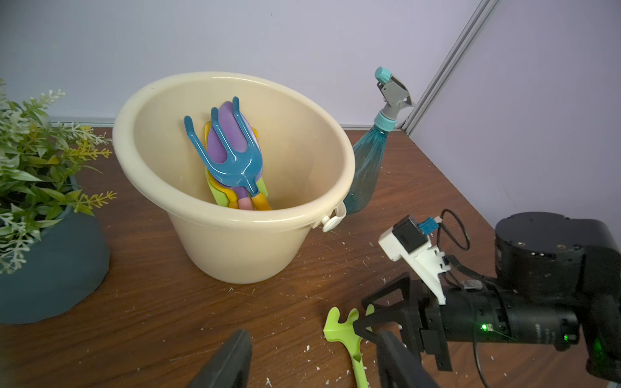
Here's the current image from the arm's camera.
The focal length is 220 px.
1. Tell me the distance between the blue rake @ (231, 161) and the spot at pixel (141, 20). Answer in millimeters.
around 297 millimeters
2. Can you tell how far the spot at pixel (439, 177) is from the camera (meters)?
around 0.627 meters
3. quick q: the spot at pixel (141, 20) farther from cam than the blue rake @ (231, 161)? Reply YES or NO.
YES
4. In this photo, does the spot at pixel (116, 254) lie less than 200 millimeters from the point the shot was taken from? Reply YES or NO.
NO
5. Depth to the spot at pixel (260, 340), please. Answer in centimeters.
around 27.0 centimeters
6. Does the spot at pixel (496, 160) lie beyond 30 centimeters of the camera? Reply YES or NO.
YES
